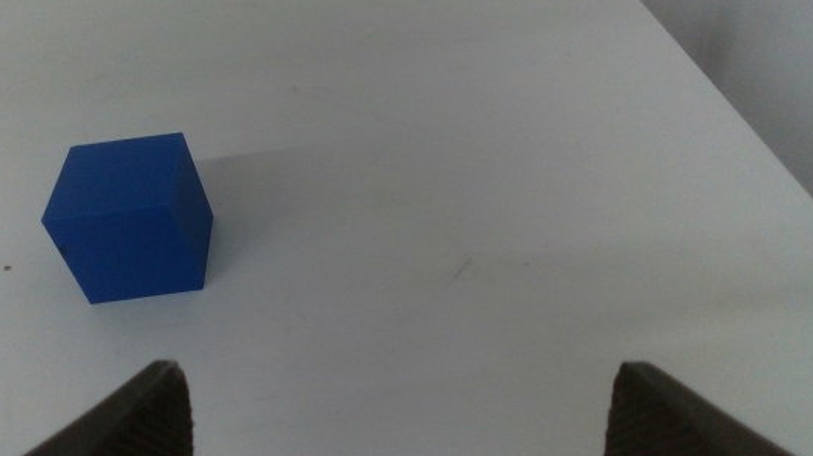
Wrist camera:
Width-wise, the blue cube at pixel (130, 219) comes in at 7.5 centimeters.
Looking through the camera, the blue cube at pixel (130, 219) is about 27.7 centimeters away.
